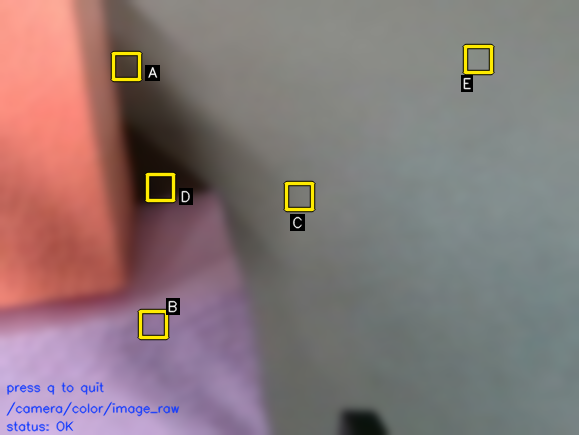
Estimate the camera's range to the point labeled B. About 0.129 metres.
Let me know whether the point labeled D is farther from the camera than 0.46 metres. No.
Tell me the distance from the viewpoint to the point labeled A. About 0.176 metres.
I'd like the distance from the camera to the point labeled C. About 0.193 metres.
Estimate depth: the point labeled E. About 0.190 metres.
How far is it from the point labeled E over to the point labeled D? About 0.086 metres.
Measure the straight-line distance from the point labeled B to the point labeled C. About 0.074 metres.
